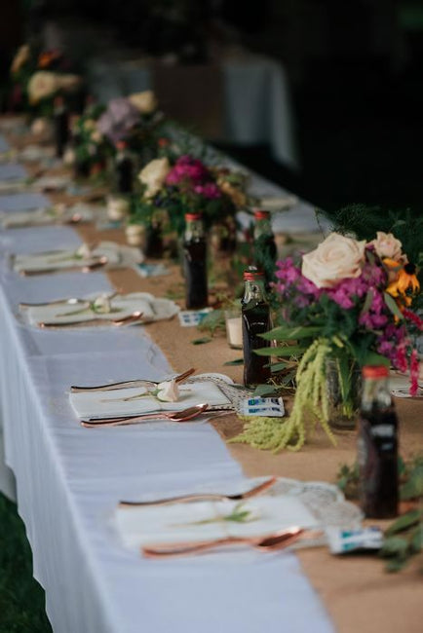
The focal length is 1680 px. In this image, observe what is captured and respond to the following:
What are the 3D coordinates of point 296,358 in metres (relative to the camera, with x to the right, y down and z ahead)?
(0.15, 0.08, 3.04)

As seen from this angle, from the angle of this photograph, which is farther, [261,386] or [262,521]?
[261,386]

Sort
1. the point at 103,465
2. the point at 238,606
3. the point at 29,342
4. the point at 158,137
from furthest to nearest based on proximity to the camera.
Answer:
the point at 158,137, the point at 29,342, the point at 103,465, the point at 238,606

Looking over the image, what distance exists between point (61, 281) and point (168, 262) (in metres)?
0.37

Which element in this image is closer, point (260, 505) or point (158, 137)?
point (260, 505)

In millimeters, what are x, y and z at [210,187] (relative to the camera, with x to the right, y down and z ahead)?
(-4, -340, 4428)

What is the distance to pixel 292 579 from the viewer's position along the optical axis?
2.17 metres

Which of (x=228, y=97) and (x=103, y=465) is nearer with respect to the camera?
(x=103, y=465)

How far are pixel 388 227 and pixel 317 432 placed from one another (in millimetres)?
428

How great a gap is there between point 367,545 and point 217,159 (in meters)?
3.88

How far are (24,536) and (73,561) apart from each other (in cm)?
222

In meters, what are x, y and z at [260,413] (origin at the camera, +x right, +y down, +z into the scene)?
(0.09, 0.17, 2.97)

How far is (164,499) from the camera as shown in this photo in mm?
2483

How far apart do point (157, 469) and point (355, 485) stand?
1.18 feet

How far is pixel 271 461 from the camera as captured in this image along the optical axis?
107 inches

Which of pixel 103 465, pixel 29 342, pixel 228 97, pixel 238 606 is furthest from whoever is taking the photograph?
pixel 228 97

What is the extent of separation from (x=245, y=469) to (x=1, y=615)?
61.8 inches

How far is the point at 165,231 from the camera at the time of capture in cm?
468

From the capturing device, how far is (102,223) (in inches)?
222

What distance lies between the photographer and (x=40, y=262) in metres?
4.83

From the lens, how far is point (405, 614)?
2.03 metres

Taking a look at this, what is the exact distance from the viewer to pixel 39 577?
3.21m

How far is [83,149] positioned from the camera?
21.3 ft
